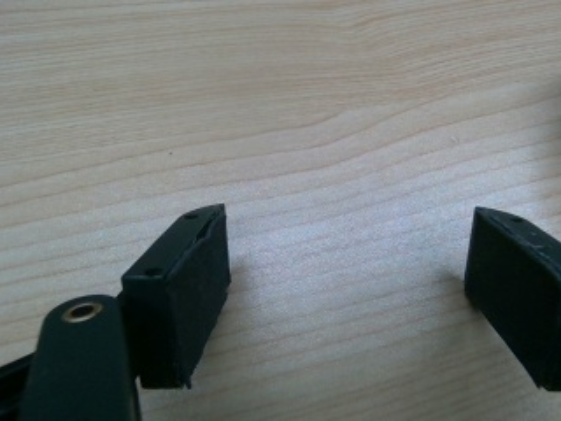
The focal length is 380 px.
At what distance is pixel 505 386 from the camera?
8.9cm

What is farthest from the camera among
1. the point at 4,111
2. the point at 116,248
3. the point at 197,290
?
the point at 4,111

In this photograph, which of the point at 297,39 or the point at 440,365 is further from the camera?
the point at 297,39

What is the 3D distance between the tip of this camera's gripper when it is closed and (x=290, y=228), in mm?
17

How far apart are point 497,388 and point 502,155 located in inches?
2.96

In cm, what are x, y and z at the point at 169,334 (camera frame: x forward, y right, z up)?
(6.5, -1.8, -2.1)

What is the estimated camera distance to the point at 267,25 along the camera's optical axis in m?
0.162

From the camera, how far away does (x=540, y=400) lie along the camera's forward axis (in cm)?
8.6

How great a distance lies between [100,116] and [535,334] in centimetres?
14.5

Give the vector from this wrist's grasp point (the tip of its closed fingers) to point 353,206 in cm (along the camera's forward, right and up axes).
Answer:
(0.6, 0.3, 0.8)

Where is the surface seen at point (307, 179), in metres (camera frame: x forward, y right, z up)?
(0.123, 0.009, 0.010)

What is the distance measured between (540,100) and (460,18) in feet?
0.175

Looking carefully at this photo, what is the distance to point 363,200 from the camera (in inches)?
4.64

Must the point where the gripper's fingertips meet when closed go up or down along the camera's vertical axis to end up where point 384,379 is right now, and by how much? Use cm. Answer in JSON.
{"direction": "down", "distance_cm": 3.6}

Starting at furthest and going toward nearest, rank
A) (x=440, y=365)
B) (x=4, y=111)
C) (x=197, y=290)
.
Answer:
(x=4, y=111)
(x=440, y=365)
(x=197, y=290)

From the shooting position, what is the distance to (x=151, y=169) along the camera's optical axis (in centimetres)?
12.8

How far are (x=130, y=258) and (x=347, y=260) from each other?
6.3 cm

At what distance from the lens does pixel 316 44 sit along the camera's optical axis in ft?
0.509

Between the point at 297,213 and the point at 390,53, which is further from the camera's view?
the point at 390,53

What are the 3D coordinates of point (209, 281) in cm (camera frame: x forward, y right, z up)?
(7.7, -1.4, -1.4)

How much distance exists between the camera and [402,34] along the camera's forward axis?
0.513 ft

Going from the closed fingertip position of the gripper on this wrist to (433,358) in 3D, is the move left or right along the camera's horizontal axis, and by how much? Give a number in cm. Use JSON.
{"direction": "right", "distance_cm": 2.0}

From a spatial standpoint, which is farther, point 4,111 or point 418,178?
point 4,111

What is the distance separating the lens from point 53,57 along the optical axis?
15.8 cm

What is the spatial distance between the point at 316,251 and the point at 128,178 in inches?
2.58

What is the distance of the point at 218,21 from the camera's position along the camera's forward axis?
16.5 centimetres

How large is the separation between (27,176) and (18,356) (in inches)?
2.29
